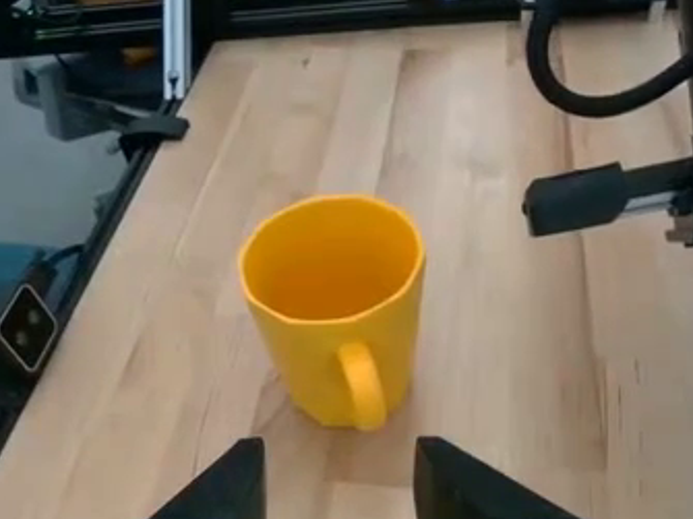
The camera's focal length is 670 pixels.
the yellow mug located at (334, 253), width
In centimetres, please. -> Best guess: 8 cm.
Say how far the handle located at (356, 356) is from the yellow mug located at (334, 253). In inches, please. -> Around 3 in.
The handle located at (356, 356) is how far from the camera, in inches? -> Roughly 12 in from the viewpoint.
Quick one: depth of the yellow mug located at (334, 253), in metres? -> Its depth is about 0.36 m.
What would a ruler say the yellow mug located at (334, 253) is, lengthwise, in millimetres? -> I'd put the yellow mug located at (334, 253) at 120 mm.
